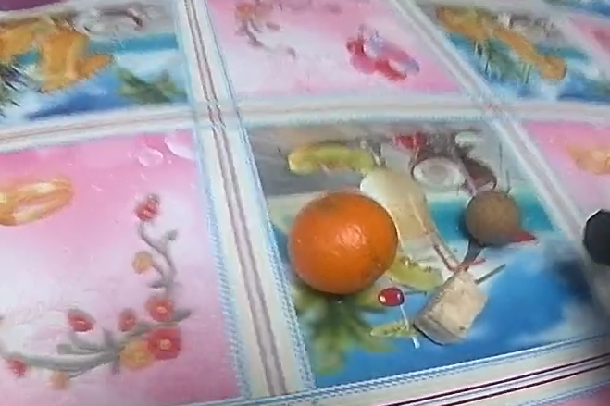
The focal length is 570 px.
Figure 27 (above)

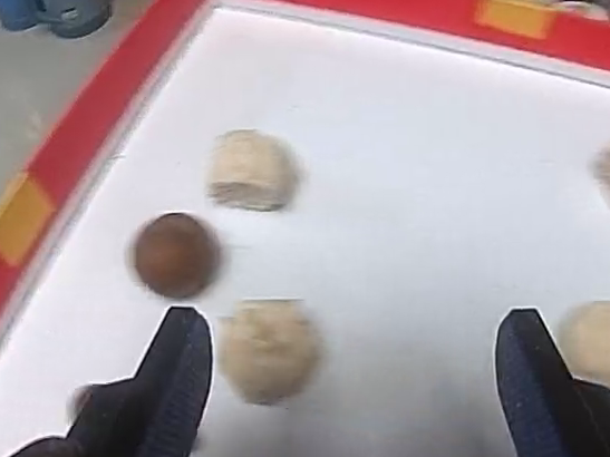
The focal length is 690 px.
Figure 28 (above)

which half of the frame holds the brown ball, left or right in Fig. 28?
left
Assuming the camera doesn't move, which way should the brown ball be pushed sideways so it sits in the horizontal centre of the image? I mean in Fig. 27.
left
